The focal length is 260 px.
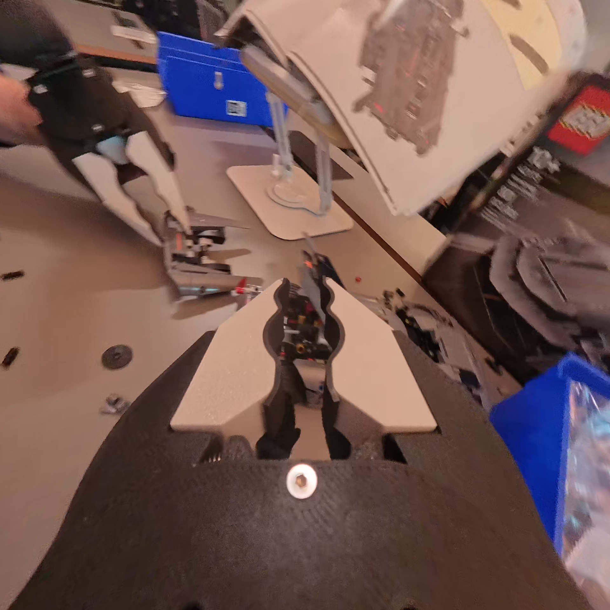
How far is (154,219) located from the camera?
36.0cm

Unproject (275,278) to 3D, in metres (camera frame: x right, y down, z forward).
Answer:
(-0.040, -0.036, 0.347)

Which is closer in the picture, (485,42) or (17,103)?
(485,42)

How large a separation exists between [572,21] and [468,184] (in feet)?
2.993

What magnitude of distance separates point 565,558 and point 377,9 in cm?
44.5

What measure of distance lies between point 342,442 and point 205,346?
0.647 feet

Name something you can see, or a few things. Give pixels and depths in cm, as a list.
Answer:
- instruction booklet [346, 82]: 24.9 cm
- vehicle [307, 323]: 25.5 cm
- wing assembly [198, 257]: 30.0 cm
- blue bin [534, 429]: 20.6 cm

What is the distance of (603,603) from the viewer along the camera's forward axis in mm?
122

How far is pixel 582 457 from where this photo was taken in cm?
16.6

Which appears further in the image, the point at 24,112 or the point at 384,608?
the point at 24,112

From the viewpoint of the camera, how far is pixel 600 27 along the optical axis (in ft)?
7.210

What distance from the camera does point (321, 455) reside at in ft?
0.741

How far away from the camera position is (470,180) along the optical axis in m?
0.986

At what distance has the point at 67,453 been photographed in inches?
7.39

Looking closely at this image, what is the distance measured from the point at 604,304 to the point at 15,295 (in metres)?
0.573

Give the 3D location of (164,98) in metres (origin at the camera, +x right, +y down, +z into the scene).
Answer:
(-0.345, -0.505, 0.627)

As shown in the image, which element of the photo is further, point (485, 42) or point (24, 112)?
point (24, 112)

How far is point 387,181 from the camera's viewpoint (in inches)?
10.33
